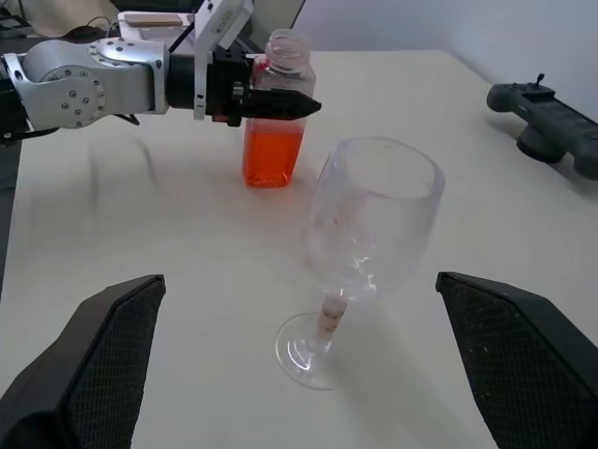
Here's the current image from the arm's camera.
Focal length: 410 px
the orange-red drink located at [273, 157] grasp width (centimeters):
5.8
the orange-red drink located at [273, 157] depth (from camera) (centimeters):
43.0
